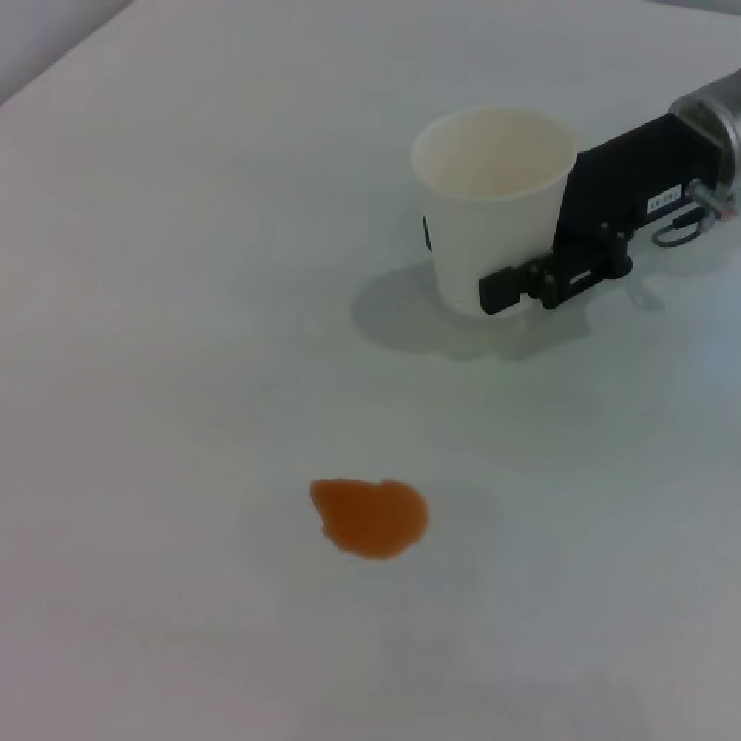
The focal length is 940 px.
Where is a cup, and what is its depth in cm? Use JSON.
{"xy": [491, 203], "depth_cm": 40.5}
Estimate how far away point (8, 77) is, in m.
0.63
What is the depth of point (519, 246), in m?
0.43
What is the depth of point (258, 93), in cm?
65.9
